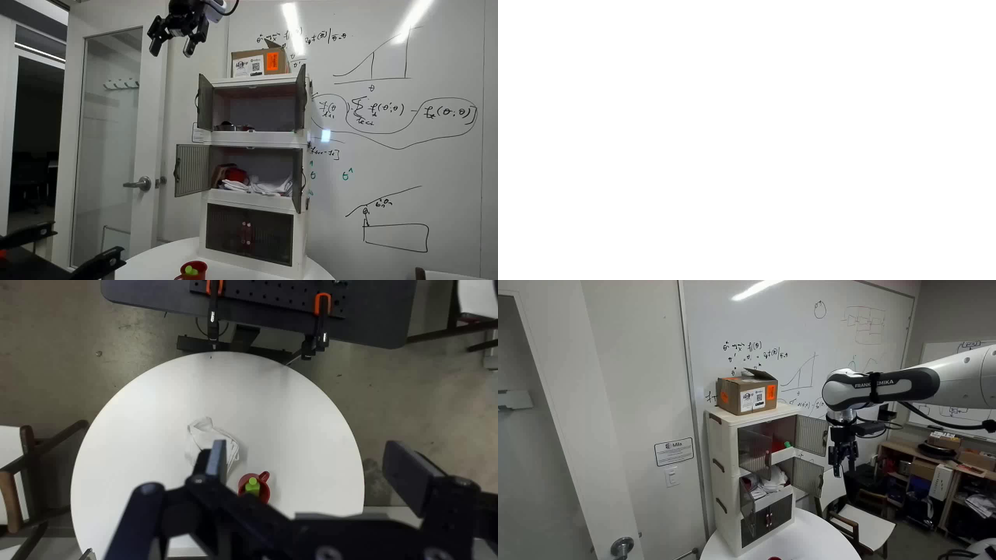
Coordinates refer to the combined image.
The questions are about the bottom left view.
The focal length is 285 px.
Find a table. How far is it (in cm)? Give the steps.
Position in the image: (295, 435)
Edge pixels: (74, 468), (346, 421)
Size in pixels = √((346 - 74)² + (468 - 421)²) = 276 px
True size ≈ 83.3 cm
Depth = focal length · true size / size in pixels = 285 · 83.3 / 276 = 86.0 cm
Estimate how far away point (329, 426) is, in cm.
88.5
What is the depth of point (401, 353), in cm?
171.8
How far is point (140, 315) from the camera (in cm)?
157.2
